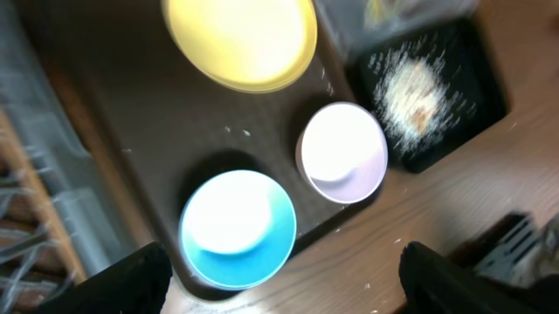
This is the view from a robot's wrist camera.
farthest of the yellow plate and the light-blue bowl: the yellow plate
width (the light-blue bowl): 4.7 inches
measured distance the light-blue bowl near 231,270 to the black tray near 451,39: 20.0 inches
